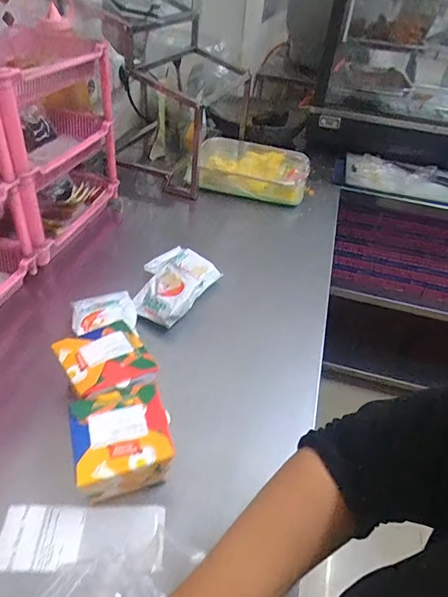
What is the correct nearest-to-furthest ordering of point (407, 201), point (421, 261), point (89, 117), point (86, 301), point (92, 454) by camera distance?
point (92, 454), point (86, 301), point (89, 117), point (407, 201), point (421, 261)

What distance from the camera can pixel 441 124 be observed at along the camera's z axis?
1.214 meters

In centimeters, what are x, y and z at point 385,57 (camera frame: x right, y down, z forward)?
(49.5, -73.9, 128.0)

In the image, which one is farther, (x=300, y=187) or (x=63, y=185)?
(x=300, y=187)

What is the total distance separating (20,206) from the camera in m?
0.638

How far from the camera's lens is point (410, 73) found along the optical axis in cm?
135.6

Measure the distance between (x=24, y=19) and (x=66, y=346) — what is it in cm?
64.8

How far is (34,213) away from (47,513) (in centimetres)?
43.7

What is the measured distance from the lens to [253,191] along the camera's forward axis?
100.8 centimetres

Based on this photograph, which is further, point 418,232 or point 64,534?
point 418,232

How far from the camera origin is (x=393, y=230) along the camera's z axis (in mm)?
1240

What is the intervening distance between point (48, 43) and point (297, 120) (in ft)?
2.406

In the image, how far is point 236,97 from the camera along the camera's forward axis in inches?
46.36

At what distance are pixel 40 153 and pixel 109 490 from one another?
620 mm

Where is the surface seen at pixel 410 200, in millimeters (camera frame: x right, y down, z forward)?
(523, -274, 1171)

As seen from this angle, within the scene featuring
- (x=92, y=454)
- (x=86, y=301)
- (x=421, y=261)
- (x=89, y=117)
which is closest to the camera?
(x=92, y=454)

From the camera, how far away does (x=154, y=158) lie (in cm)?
112.5

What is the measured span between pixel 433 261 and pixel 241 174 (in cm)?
70.6

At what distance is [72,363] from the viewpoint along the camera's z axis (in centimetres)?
51.6

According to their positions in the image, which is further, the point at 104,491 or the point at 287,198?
the point at 287,198

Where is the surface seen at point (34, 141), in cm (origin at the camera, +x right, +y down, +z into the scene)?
(-36.5, -30.4, 80.6)

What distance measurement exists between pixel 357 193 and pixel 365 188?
0.076 feet

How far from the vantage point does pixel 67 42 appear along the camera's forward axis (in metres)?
0.791
